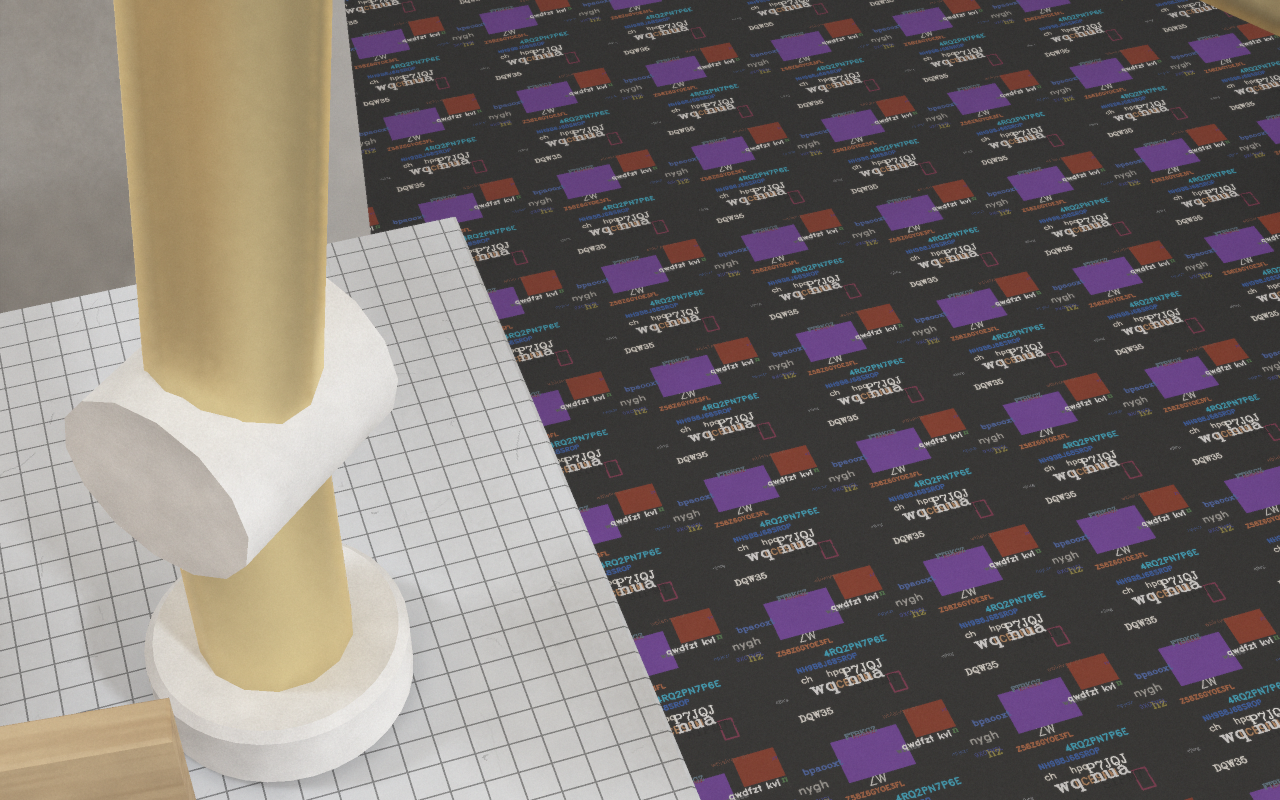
The camera is separated from pixel (763,267) by 2.1 metres.
In the depth comparison of pixel (995,331) and pixel (591,31), the closer one is pixel (995,331).
The distance between the lens and pixel (133,312) is 1.0 metres.
Measured from the camera, pixel (743,485) is 1.9 metres away.
Along the camera's viewing axis, pixel (438,216) is 2.2 metres out.
The camera is separated from pixel (321,548) by 0.8 metres.
